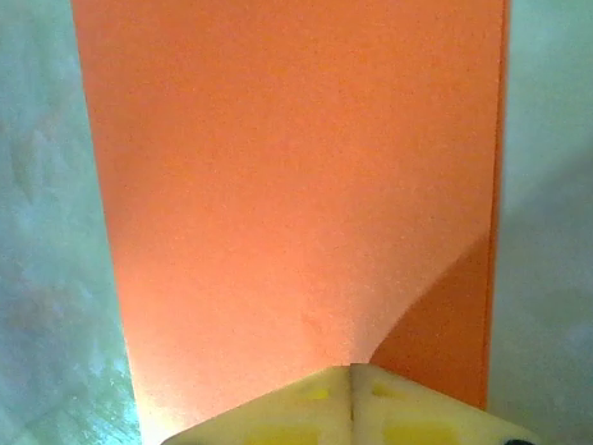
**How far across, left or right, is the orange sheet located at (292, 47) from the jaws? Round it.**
left by 1 cm

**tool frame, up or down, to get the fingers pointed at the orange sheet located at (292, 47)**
up

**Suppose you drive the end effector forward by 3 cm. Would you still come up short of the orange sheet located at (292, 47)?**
no

